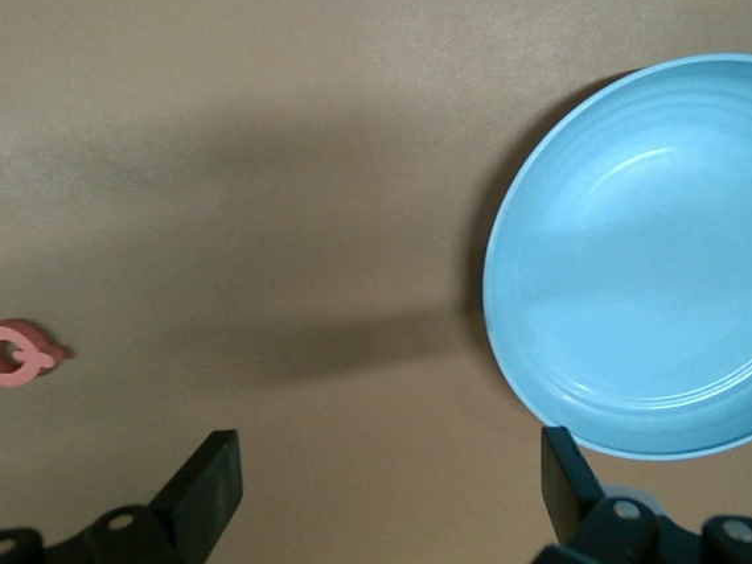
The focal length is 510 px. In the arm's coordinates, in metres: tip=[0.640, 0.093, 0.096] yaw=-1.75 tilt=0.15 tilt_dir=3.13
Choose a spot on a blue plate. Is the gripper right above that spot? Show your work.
Blue plate: pixel (681, 255)
Going straight down, the gripper lands at: (397, 314)
Gap right in the picture ≈ 0.143 m
Gap up in the picture ≈ 0.030 m
Picture right, in the arm's axes = (cos(yaw), sin(yaw)) = (cos(-1.75), sin(-1.75)) = (-0.178, -0.984)
Picture up, in the arm's axes = (-sin(yaw), cos(yaw)) = (0.984, -0.178)
Move = gap right × picture right + gap up × picture up = 0.143 × (-0.178, -0.984) + 0.030 × (0.984, -0.178) = (0.004, -0.146) m
New position = tip + move = (0.640, 0.093) + (0.004, -0.146) = (0.644, -0.053) m
Distance to move = √(0.004² + (-0.146)²) = 0.146 m
Lined up (within 0.02 m)? 0.146 ≥ 0.02, so no
